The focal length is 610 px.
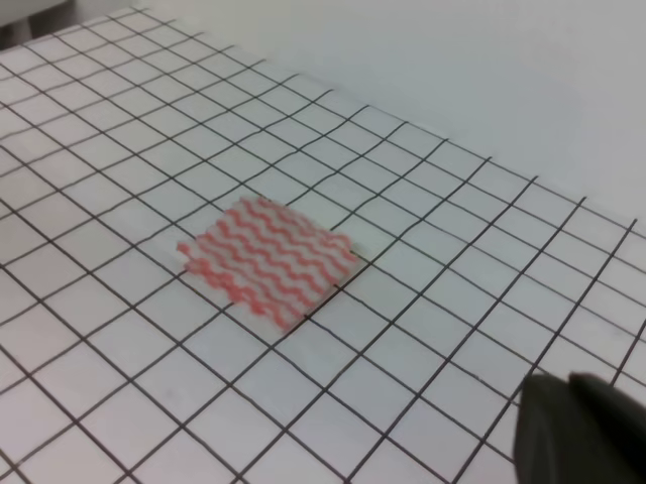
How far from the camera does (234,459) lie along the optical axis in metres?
0.358

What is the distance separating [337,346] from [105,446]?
0.162m

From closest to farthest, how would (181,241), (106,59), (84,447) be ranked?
(84,447)
(181,241)
(106,59)

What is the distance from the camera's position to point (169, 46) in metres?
0.689

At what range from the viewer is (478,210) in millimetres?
561

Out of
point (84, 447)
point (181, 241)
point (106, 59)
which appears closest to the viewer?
point (84, 447)

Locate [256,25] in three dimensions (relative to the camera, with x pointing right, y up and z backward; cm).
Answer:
(-6.1, 26.2, -69.0)

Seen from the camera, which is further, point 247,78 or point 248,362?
point 247,78

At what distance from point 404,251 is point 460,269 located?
48 mm

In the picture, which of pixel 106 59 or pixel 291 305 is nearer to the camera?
pixel 291 305

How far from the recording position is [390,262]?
495 mm

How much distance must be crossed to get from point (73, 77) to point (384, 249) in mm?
365

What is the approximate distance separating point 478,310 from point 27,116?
433 millimetres

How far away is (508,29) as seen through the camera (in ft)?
1.772

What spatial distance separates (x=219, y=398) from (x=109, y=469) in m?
0.076

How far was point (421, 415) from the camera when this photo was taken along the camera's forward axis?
0.397 meters

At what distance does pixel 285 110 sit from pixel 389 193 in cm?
15.3

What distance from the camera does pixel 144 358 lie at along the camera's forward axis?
1.320ft

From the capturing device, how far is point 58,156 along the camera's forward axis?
1.738 feet

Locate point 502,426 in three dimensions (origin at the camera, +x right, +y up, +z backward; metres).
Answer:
(0.123, -0.108, -0.401)

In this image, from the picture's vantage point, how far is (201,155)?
1.844 ft

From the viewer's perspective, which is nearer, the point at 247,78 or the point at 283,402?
the point at 283,402

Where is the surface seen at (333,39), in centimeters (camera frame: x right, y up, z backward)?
(2.3, 23.1, -64.7)
